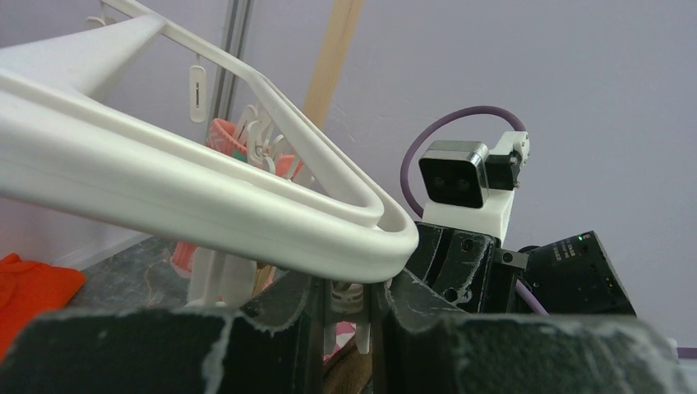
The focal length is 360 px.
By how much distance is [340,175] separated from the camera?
14.1 centimetres

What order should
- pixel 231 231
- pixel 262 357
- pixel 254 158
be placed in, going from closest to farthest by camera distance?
pixel 262 357, pixel 231 231, pixel 254 158

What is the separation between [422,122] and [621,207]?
31.1 centimetres

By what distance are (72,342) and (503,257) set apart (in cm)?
22.3

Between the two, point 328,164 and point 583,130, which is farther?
point 583,130

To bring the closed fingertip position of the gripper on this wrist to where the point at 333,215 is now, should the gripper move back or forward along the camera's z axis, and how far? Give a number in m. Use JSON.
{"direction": "back", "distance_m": 0.050}

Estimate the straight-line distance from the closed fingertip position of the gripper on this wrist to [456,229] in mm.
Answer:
106

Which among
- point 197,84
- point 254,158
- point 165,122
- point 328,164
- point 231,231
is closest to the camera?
point 231,231

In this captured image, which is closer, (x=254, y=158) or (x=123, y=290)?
(x=254, y=158)

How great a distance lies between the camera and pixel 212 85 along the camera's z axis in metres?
0.65

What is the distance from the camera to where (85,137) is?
6.9 centimetres

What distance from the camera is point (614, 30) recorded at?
44.2 centimetres

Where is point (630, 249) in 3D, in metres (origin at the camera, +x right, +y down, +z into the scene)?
(0.408, 0.075, 0.518)

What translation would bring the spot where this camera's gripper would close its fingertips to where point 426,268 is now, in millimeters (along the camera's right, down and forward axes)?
(47, 25, 71)

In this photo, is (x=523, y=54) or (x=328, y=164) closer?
(x=328, y=164)

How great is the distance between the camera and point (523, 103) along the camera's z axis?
1.662ft

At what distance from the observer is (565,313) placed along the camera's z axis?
0.805 ft

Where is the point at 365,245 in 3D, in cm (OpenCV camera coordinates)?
(0.3, 1.2, 9.2)

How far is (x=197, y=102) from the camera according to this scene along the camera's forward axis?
1.144ft

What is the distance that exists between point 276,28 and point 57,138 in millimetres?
612

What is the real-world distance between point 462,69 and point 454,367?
0.55m

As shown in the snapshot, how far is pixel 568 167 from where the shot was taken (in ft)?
1.68

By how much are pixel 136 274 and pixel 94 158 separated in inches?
23.87

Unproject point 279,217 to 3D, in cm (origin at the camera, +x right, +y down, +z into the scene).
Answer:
(-1.8, 0.4, 8.3)

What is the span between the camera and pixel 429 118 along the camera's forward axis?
0.56m

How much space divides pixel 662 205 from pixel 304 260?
0.59m

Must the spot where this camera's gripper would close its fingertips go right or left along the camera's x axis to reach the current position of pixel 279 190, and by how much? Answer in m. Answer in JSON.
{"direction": "left", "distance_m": 0.017}
